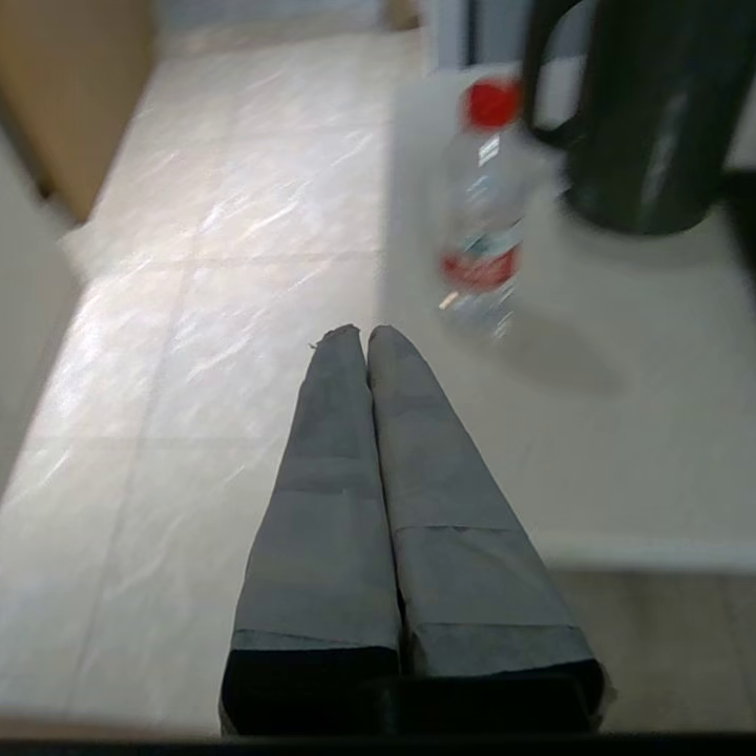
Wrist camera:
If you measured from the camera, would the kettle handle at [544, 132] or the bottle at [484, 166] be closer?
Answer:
The bottle.
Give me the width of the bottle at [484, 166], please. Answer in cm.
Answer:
Approx. 6.2 cm.
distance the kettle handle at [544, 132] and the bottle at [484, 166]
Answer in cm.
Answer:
Approx. 15.1 cm.
